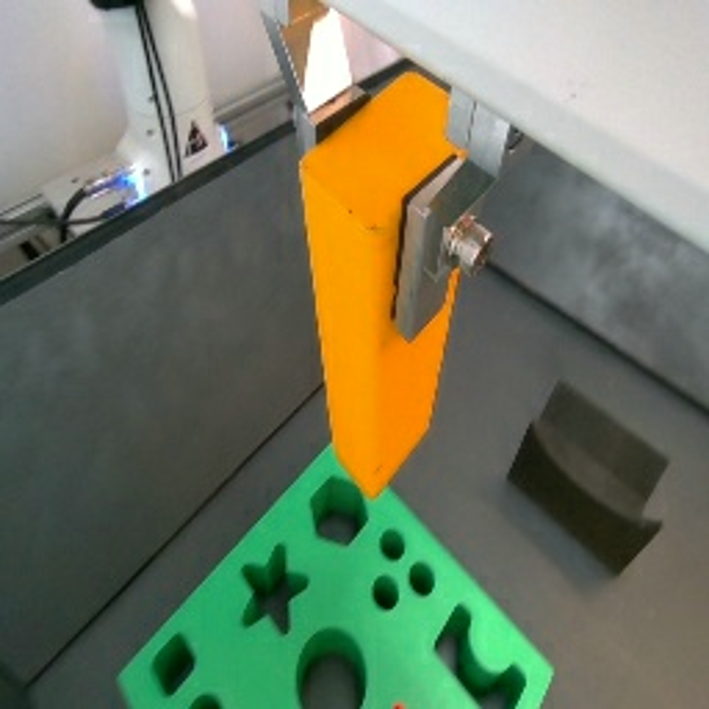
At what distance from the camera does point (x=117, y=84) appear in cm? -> About 83.5 cm
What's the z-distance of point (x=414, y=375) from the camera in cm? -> About 17.8 cm
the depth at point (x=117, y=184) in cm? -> About 63.5 cm
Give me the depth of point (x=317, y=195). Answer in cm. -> About 12.2 cm
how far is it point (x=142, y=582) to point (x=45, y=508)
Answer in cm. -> About 9.6 cm
